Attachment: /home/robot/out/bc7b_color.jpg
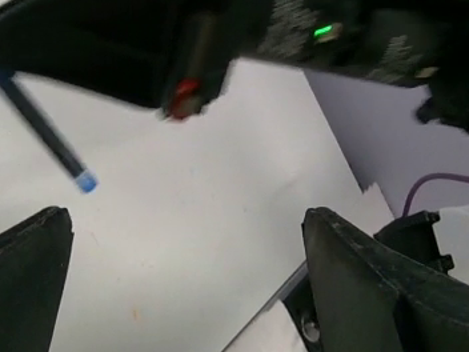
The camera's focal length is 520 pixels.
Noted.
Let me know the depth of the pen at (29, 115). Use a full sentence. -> The pen at (29, 115) appears at a camera distance of 0.231 metres.
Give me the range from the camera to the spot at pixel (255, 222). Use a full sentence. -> Looking through the camera, the spot at pixel (255, 222) is about 0.531 metres away.
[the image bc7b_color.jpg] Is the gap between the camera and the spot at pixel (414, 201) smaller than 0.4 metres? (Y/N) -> N
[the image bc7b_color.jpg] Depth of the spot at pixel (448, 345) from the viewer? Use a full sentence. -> The distance between the camera and the spot at pixel (448, 345) comes out to 0.066 metres.
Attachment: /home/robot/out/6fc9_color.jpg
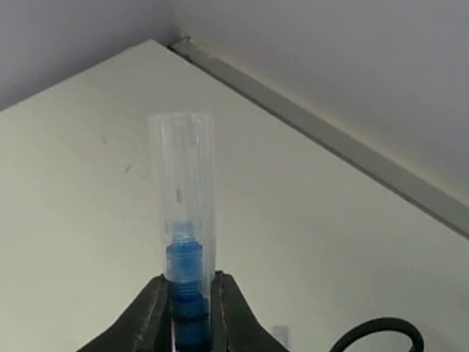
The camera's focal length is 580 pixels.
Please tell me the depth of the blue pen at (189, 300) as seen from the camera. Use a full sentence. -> From where the picture was taken, the blue pen at (189, 300) is about 0.133 metres away.
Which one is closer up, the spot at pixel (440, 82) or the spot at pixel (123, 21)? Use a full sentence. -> Between the spot at pixel (440, 82) and the spot at pixel (123, 21), the one closer to the camera is the spot at pixel (440, 82).
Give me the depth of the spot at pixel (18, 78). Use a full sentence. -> From where the picture was taken, the spot at pixel (18, 78) is about 0.625 metres away.
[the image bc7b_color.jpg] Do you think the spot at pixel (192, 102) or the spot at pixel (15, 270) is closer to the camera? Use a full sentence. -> Of the spot at pixel (192, 102) and the spot at pixel (15, 270), the one in front from the camera's view is the spot at pixel (15, 270).
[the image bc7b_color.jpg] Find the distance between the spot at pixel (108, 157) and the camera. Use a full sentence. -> From where the picture was taken, the spot at pixel (108, 157) is about 0.400 metres away.
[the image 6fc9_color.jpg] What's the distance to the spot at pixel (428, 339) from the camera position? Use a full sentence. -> The range from the camera to the spot at pixel (428, 339) is 0.345 metres.
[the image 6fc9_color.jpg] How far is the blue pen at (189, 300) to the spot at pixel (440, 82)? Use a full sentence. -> Taking depth into account, the blue pen at (189, 300) and the spot at pixel (440, 82) are 0.340 metres apart.
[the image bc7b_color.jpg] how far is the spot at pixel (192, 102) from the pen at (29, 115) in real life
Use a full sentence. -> Measured point to point, the pen at (29, 115) and the spot at pixel (192, 102) are 0.077 metres apart.
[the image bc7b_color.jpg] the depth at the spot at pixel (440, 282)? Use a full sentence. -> The distance between the lens and the spot at pixel (440, 282) is 0.092 metres.
